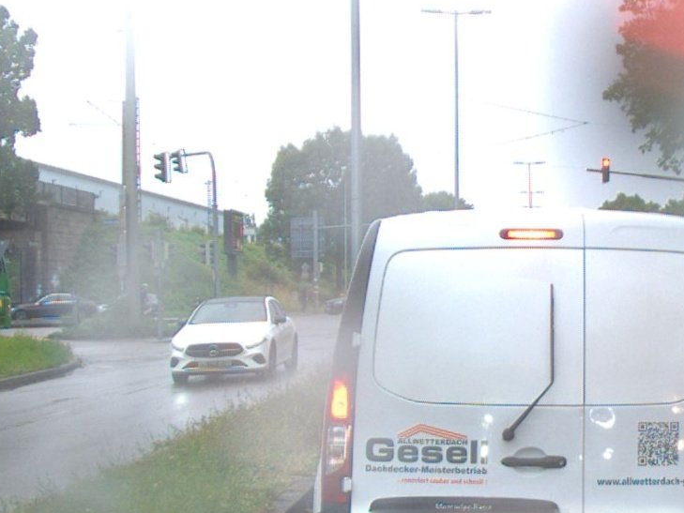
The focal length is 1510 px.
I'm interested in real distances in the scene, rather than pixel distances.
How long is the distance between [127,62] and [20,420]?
3476 cm

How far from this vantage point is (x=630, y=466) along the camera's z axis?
535 centimetres

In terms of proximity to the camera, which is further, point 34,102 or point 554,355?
point 34,102

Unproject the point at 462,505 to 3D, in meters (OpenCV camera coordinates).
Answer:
(0.43, 0.85, 5.44)

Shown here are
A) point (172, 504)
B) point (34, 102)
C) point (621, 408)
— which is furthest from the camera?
point (34, 102)

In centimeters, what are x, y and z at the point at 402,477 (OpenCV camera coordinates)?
(22, 77, 551)

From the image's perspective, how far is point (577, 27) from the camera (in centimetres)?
541

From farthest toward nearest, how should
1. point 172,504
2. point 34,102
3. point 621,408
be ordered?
point 34,102, point 172,504, point 621,408

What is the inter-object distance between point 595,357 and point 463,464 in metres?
0.61

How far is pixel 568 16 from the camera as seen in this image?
5.41 meters

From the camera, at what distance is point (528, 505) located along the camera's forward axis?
5.41m

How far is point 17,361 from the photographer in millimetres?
32572

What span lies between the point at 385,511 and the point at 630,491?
90cm

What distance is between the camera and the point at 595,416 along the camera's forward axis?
17.6ft

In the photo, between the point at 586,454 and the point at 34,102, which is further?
the point at 34,102

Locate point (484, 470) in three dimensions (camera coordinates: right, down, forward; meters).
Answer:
(0.51, 0.73, 5.40)

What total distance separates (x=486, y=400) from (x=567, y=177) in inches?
32.5

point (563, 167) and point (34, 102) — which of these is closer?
point (563, 167)

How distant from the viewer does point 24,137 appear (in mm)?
34261

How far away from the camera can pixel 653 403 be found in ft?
17.6

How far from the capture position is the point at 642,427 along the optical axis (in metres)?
5.37

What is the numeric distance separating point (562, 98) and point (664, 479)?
1370mm

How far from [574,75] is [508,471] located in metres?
1.38
